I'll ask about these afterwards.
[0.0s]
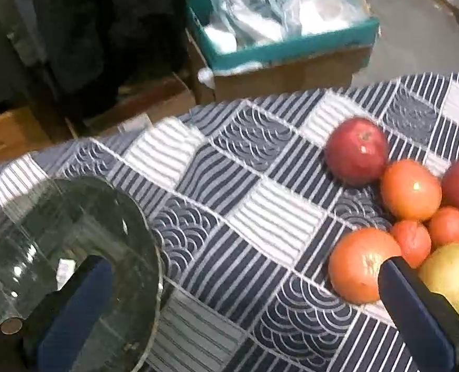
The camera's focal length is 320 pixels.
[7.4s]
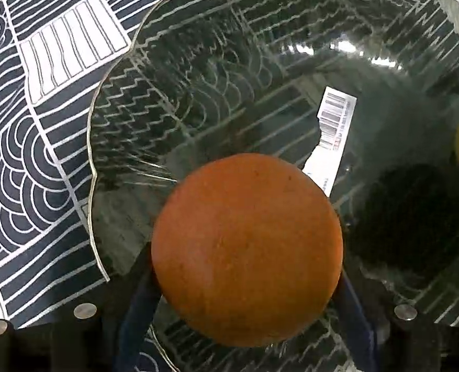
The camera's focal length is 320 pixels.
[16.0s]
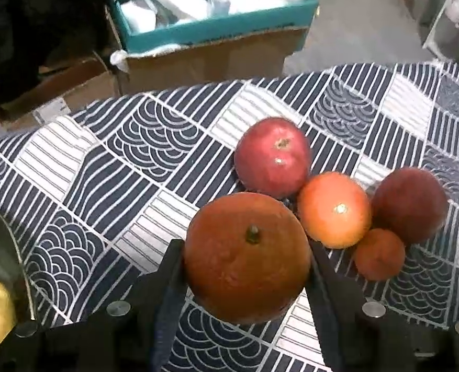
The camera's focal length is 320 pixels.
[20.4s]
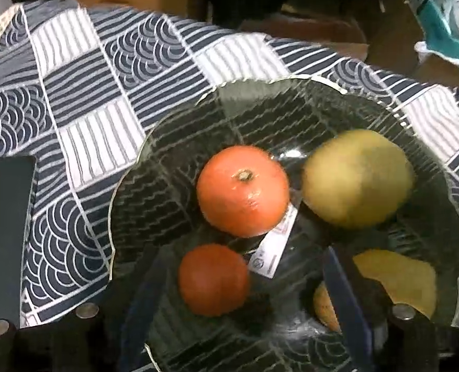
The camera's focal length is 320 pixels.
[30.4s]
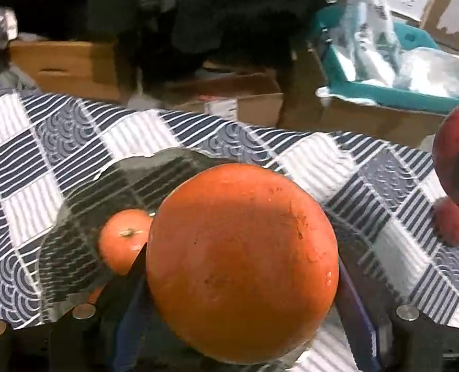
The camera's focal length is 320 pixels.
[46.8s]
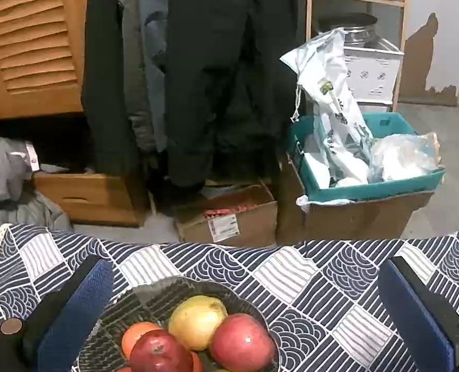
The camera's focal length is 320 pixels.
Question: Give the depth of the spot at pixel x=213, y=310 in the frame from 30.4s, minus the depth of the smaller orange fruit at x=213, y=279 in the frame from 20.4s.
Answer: -10.3 centimetres

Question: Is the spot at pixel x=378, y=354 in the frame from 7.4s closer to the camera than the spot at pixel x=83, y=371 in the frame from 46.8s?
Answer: yes

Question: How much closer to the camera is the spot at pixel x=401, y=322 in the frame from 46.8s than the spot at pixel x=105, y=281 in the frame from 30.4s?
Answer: 19.6 centimetres

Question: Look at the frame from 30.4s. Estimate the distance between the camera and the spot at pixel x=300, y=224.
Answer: approximately 8.8 centimetres

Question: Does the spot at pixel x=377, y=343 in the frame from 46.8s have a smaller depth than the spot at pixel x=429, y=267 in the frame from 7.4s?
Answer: no

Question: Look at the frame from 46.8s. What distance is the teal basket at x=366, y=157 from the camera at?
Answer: approximately 69.6 centimetres

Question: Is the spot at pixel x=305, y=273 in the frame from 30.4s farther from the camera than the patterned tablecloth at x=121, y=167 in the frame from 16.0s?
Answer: no

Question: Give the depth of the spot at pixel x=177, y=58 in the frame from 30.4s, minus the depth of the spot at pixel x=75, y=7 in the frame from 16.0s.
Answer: 26.4 centimetres

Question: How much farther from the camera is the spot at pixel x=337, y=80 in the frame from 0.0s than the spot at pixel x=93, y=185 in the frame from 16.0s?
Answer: 36.7 centimetres

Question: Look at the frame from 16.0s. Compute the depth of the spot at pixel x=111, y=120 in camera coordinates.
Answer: approximately 29.9 centimetres

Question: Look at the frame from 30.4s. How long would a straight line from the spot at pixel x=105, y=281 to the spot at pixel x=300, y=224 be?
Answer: approximately 25.2 centimetres

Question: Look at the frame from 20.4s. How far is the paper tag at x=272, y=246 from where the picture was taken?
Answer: approximately 23.6 centimetres

